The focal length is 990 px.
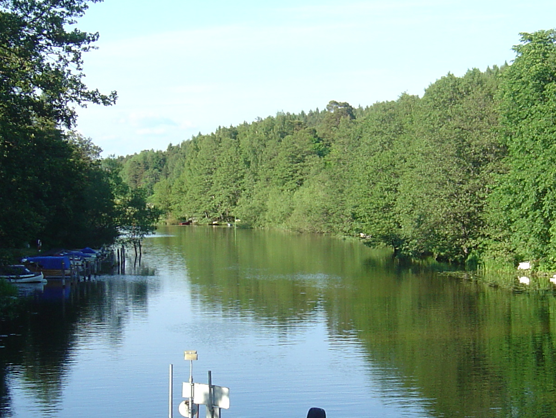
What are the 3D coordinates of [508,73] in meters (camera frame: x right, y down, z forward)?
(16.35, -9.57, 70.02)

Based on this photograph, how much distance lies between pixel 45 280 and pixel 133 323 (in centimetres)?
2141

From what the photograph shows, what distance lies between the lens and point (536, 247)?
62.8m

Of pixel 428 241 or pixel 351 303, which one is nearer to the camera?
pixel 351 303

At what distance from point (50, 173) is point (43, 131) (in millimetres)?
2605

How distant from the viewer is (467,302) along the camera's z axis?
5053cm

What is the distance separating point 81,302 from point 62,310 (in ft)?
12.2

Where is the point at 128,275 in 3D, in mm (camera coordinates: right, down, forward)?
(-10925, 4917, 72422)

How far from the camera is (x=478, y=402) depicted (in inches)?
1094

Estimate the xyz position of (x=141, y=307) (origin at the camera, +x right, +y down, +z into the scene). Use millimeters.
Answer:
(-7254, 5237, 52533)

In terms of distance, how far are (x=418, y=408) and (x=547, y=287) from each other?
3185 centimetres

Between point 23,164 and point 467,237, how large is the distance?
50.7m

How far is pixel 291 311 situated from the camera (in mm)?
48572

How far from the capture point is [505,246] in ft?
224

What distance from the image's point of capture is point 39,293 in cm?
6021

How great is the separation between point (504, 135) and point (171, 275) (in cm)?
2608

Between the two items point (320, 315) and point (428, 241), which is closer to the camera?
point (320, 315)

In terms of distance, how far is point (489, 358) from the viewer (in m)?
34.3

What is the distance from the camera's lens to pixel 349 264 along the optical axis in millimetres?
77633

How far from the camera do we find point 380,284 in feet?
201
